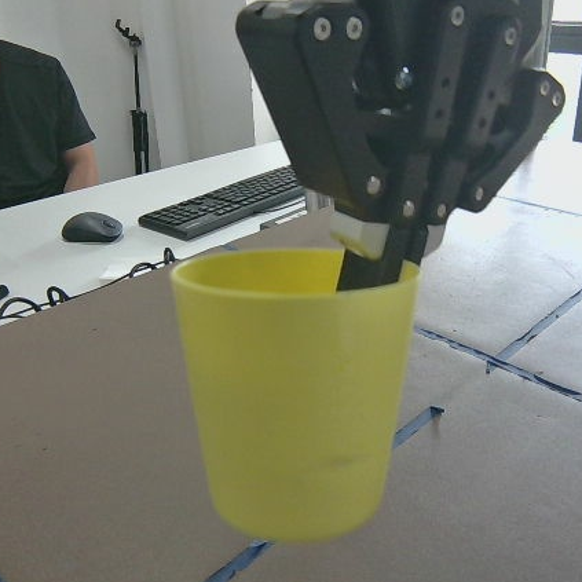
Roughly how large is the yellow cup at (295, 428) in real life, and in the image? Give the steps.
Physical size ≈ 11.6 cm
Edge pixels: (295, 249), (295, 541)
Size in pixels = 541 - 249 = 292 px
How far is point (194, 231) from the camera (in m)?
1.093
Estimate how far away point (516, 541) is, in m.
0.387
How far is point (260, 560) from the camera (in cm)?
37.9
